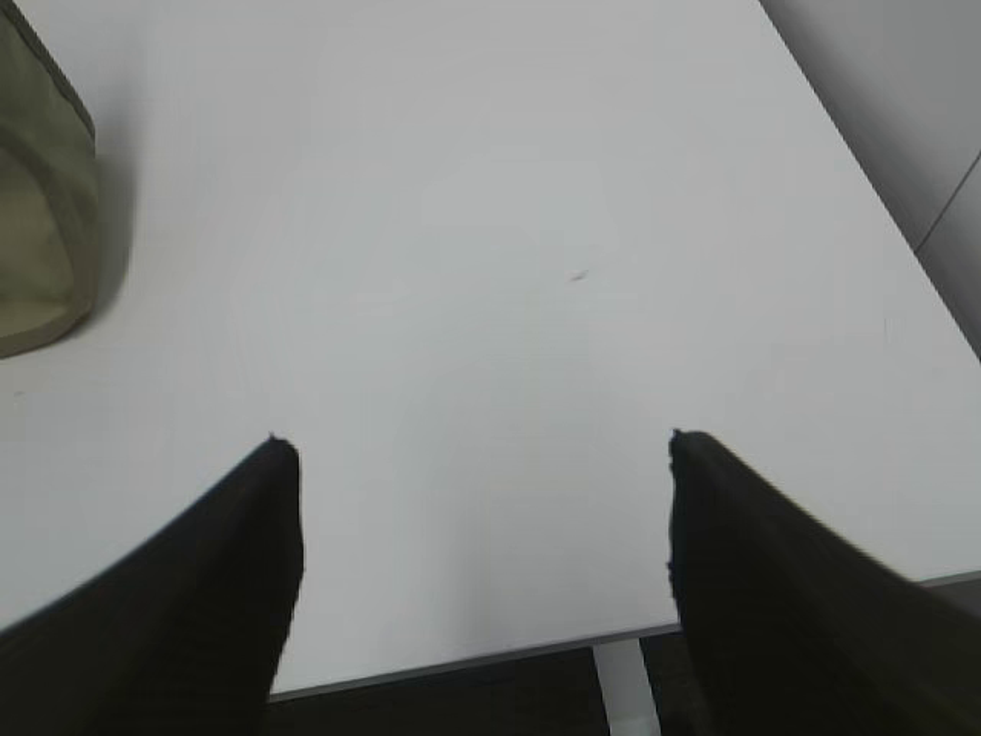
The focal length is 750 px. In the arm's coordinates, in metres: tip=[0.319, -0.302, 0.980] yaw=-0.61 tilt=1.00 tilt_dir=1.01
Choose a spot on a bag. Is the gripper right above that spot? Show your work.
Bag: pixel (49, 184)
Spot straight below the gripper: (517, 693)
Gap right in the image ≈ -0.217 m
Gap up in the image ≈ 0.219 m
Image right, in the arm's axes = (cos(yaw), sin(yaw)) = (cos(-0.61), sin(-0.61)) = (0.820, -0.573)
Image up, in the arm's axes = (-sin(yaw), cos(yaw)) = (0.573, 0.820)
Move = gap right · image right + gap up · image up = -0.217 · (0.820, -0.573) + 0.219 · (0.573, 0.820) = (-0.052, 0.304) m
Goal = tip + move = (0.319, -0.302) + (-0.052, 0.304) = (0.267, 0.002) m
Length of the move = √((-0.052)² + 0.304²) = 0.308 m
Lined up (within 0.02 m)? 0.308 ≥ 0.02, so no
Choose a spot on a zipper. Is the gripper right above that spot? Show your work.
Zipper: pixel (66, 91)
Spot straight below the gripper: (517, 693)
Gap right in the image ≈ -0.236 m
Gap up in the image ≈ 0.299 m
Image right, in the arm's axes = (cos(yaw), sin(yaw)) = (cos(-0.61), sin(-0.61)) = (0.820, -0.573)
Image up, in the arm's axes = (-sin(yaw), cos(yaw)) = (0.573, 0.820)
Move = gap right · image right + gap up · image up = -0.236 · (0.820, -0.573) + 0.299 · (0.573, 0.820) = (-0.022, 0.380) m
Goal = tip + move = (0.319, -0.302) + (-0.022, 0.380) = (0.297, 0.078) m
Length of the move = √((-0.022)² + 0.380²) = 0.381 m
Lined up (within 0.02 m)? 0.381 ≥ 0.02, so no
